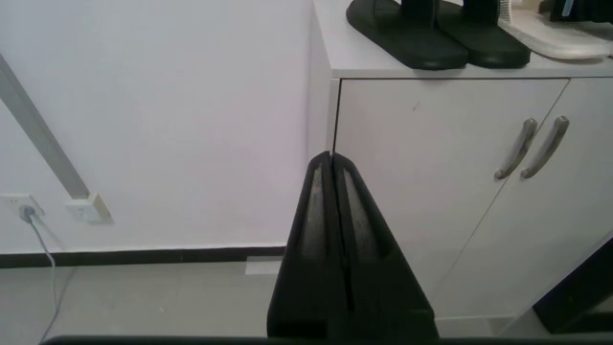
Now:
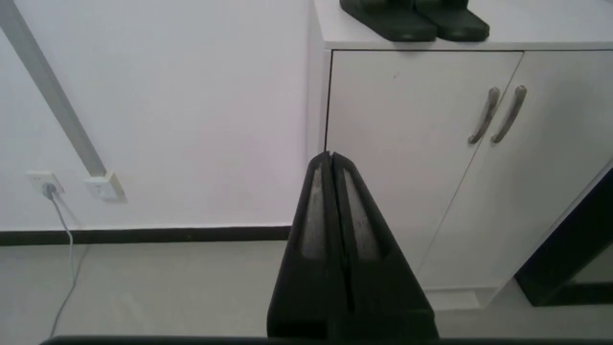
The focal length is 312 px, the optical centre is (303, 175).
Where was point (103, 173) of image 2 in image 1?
[86, 196]
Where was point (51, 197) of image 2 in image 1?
[29, 220]
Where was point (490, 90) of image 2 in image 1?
[526, 121]
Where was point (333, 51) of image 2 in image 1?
[342, 80]
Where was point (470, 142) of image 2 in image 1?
[498, 177]
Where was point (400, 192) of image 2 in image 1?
[414, 229]
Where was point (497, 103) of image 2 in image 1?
[533, 135]
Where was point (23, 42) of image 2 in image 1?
out of view
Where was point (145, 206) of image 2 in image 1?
[132, 228]
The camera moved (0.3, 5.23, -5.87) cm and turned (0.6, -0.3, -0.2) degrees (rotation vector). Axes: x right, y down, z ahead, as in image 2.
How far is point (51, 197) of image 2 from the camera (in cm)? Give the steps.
Match in image 1: (29, 220)
Lens distortion: small
With the camera's turn undone = (29, 220) rotated by (-0.6, 0.3, 0.2) degrees = (31, 222)
Parallax in y = 222 - 197 = 25 px
Pixels from centre = 222 - 175 = 47 px
Depth = (focal length * move down - pixels from centre * move ahead) / parallax = (312 * 5.23 - 47 * (-5.87)) / 25 = (1631.76 - (-275.89)) / 25 = 1907.65 / 25 = 76.3 cm
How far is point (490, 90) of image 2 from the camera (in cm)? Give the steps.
Match in image 1: (526, 121)
Lens distortion: small
With the camera's turn undone = (526, 121) rotated by (-0.6, 0.3, 0.2) degrees = (528, 125)
Parallax in x = 528 - 490 = 38 px
Pixels from centre = 528 - 303 = 225 px
Depth = (focal length * move right - pixels from centre * move ahead) / parallax = (312 * 0.3 - 225 * (-5.87)) / 38 = (93.6 - (-1320.75)) / 38 = 1414.35 / 38 = 37.2 cm
